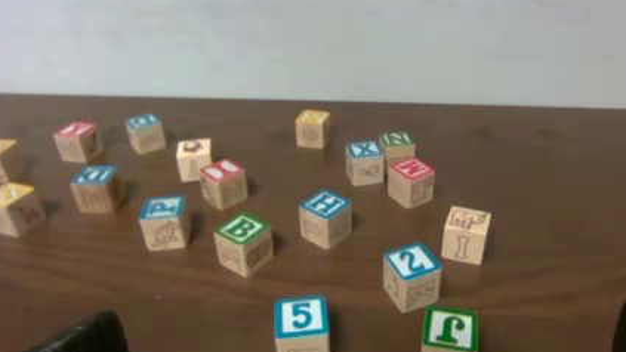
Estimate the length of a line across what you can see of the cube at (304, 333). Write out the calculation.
Physical span ≈ 2.9 cm
Opposite edges: (275, 335), (328, 333)
Span in the image = sqrt((328 - 275)^2 + (335 - 333)^2) = 53 px
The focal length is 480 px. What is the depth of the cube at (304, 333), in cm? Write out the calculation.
Depth = focal length * physical span / span in the image = 480 * 2.9 / 53 = 26.3 cm
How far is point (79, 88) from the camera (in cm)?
64.0
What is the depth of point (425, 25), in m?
0.563
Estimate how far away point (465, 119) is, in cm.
57.4
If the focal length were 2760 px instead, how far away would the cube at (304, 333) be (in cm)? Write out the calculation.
Depth = focal length * physical span / span in the image = 2760 * 2.9 / 53 = 151.0 cm
